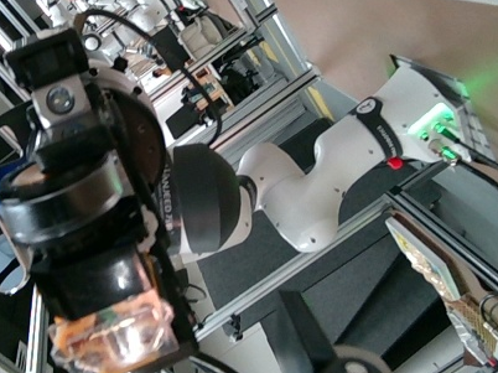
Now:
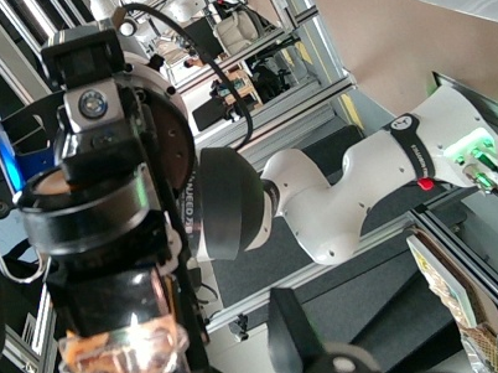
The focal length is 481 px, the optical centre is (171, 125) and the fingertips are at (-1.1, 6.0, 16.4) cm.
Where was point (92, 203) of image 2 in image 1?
[67, 188]
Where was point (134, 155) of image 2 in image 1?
[103, 140]
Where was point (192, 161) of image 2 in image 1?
[164, 156]
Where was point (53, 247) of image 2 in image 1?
[34, 235]
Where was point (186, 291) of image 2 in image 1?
[169, 275]
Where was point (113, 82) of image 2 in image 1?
[78, 77]
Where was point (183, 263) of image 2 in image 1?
[163, 247]
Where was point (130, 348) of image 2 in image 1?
[118, 327]
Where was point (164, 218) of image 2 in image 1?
[138, 202]
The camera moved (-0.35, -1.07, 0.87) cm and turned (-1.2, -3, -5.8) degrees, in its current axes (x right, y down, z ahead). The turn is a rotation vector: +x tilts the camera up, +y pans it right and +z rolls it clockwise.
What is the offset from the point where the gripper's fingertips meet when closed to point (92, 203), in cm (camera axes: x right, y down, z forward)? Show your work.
Same point in image 1: (67, 188)
Lens distortion: small
With the camera's turn undone = (67, 188) rotated by (1.2, 3, 5.8) degrees = (88, 168)
Parallax in y = 168 − 203 = -35 px
Pixels from centre = 168 − 125 = 43 px
Depth = (focal length × move down − pixels from centre × move ahead) ÷ parallax = (481 × (-1.07) − 43 × 0.87) ÷ (-35) = (-514.67 − 37.41) ÷ (-35) = -552.08 ÷ (-35) = 15.8 cm
Right of the camera = (x − centre x) × depth ÷ focal length = (92 − 171) × 15.8 ÷ 481 = -2.6 cm
Down from the camera = (y − centre y) × depth ÷ focal length = (203 − 125) × 15.8 ÷ 481 = 2.6 cm
From the fingertips = (right, down, depth) − fingertips = (-2.6, 2.6, 15.8) − (-1.1, 6.0, 16.4) = (-1.5, -3.4, -0.6) cm
Between the fingers? no
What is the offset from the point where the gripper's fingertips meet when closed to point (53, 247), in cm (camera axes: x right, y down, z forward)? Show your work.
Same point in image 1: (34, 235)
Lens distortion: small
With the camera's turn undone = (34, 235) rotated by (1.2, 3, 5.8) degrees = (52, 210)
Parallax in y = 210 − 247 = -37 px
Pixels from centre = 210 − 125 = 85 px
Depth = (focal length × move down − pixels from centre × move ahead) ÷ parallax = (481 × (-1.07) − 85 × 0.87) ÷ (-37) = (-514.67 − 73.95) ÷ (-37) = -588.62 ÷ (-37) = 15.9 cm
Right of the camera = (x − centre x) × depth ÷ focal length = (53 − 171) × 15.9 ÷ 481 = -3.9 cm
Down from the camera = (y − centre y) × depth ÷ focal length = (247 − 125) × 15.9 ÷ 481 = 4.0 cm
From the fingertips = (right, down, depth) − fingertips = (-3.9, 4.0, 15.9) − (-1.1, 6.0, 16.4) = (-2.8, -2.0, -0.5) cm
Between the fingers? no
